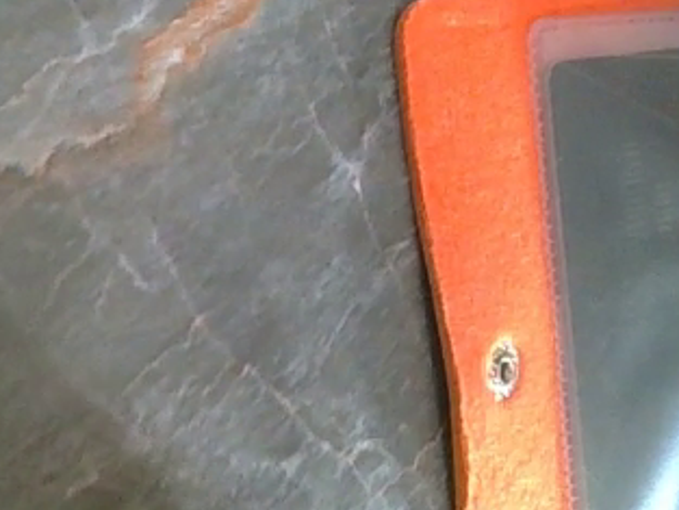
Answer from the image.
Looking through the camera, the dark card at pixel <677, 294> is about 139 millimeters away.
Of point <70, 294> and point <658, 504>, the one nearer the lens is point <70, 294>.
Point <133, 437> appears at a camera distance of 83 millimeters.
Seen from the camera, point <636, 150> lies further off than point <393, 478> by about 26 millimeters.
